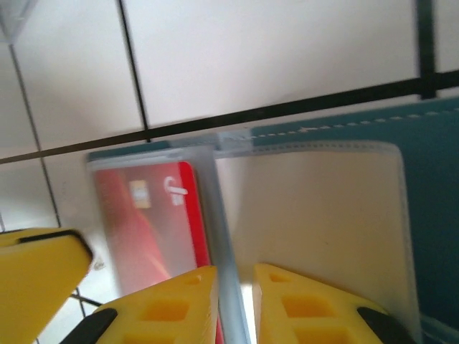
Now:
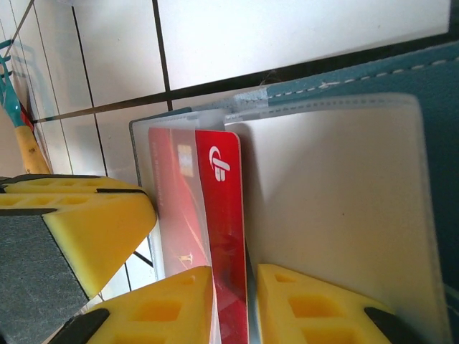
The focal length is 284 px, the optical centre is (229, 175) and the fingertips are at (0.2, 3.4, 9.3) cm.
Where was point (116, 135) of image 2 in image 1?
[73, 179]
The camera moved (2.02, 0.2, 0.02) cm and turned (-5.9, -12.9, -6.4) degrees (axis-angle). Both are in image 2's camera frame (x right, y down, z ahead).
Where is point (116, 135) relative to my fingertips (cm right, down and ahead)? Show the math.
In image 1: (73, 179)
Lens distortion: small
Corrected for the turn = (73, 179) rotated by (5.9, 12.9, 6.4) degrees = (149, 138)
Shift in x = 149 - 116 = 33 px
Pixels from centre = 149 - 229 = -80 px
Depth = (focal length · move right - pixels from centre · move ahead) / shift = (284 · 2.02 - (-80) · 0.02) / 33 = (573.68 - (-1.6)) / 33 = 575.28 / 33 = 17.4 cm
Right of the camera = (x - centre x) · depth / focal length = (116 - 229) · 17.4 / 284 = -6.9 cm
Down from the camera = (y - centre y) · depth / focal length = (135 - 175) · 17.4 / 284 = -2.5 cm
From the fingertips = (right, down, depth) - fingertips = (-6.9, -2.5, 17.4) - (0.2, 3.4, 9.3) = (-7.1, -5.9, 8.1) cm
Between the fingers? no
